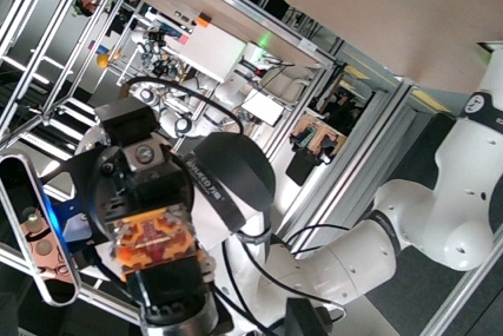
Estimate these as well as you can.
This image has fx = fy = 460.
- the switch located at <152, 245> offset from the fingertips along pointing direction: 1.2 inches
